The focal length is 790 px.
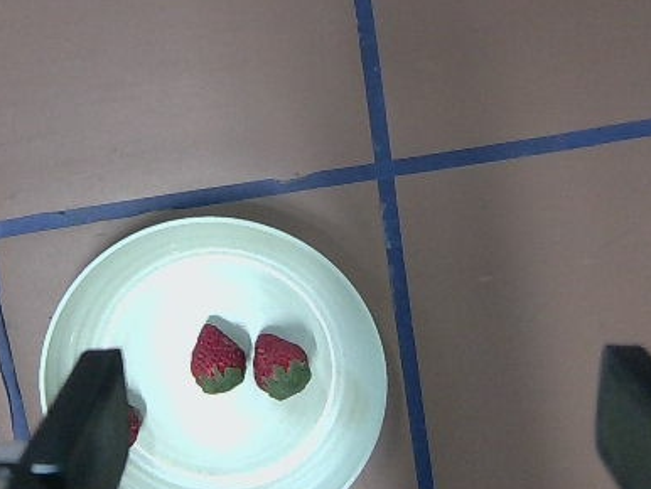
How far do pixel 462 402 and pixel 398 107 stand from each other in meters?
0.20

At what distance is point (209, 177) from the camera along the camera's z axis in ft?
1.64

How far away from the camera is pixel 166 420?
1.720 ft

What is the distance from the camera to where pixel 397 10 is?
19.05 inches

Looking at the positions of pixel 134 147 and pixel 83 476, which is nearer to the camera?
pixel 83 476

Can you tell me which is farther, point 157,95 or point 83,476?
point 157,95

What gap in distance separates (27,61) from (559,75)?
33.4 cm

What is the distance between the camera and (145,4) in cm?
47.8

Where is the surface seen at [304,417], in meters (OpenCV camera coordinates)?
(-0.014, 0.111, 0.522)

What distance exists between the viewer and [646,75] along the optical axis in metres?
0.50

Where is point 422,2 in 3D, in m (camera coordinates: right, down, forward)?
(0.060, -0.151, 0.483)

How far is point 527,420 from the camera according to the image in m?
0.54

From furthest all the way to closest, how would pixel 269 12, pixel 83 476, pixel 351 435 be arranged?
pixel 351 435, pixel 269 12, pixel 83 476

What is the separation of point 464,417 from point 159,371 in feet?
0.67

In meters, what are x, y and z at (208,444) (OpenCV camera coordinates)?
(-0.077, 0.131, 0.529)

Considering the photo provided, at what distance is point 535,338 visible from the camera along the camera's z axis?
526 millimetres

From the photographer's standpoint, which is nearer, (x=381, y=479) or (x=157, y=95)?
(x=157, y=95)

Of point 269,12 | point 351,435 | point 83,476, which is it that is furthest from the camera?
point 351,435

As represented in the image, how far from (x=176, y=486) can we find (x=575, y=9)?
399 millimetres

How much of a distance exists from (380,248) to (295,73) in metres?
0.12

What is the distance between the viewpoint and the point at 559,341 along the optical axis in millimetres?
527

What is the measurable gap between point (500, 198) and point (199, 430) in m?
0.25

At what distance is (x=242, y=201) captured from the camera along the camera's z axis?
0.50m
